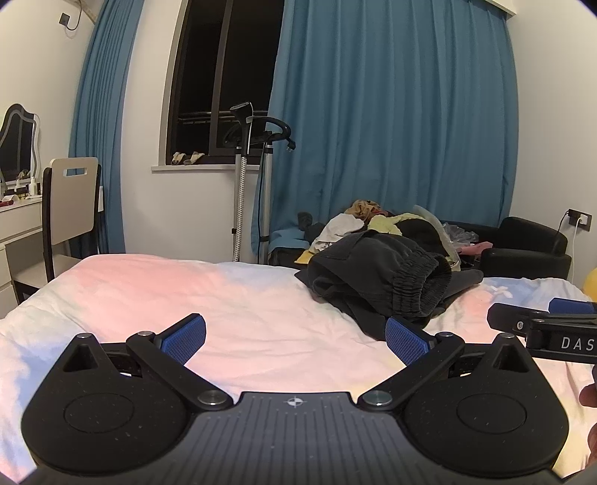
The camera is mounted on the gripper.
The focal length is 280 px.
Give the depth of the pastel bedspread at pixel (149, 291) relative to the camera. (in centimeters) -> approximately 45.9 centimeters
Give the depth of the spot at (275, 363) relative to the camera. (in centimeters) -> approximately 34.9 centimeters
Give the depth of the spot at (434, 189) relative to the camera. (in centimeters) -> approximately 151.4 centimeters
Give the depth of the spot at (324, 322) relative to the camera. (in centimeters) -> approximately 45.0 centimeters
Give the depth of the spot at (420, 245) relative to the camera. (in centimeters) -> approximately 114.3 centimeters
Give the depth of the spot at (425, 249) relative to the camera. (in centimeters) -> approximately 115.2 centimeters
